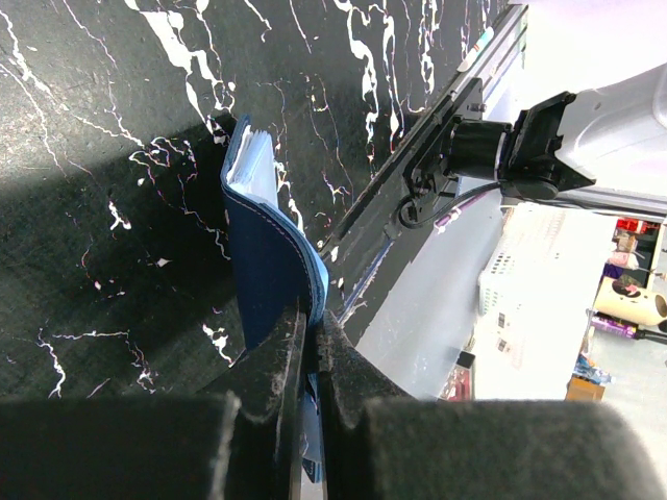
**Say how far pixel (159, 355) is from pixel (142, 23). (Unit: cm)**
16.0 centimetres.

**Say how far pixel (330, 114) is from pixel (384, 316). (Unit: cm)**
24.3 centimetres.

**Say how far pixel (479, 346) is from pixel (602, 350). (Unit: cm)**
241.1 centimetres.

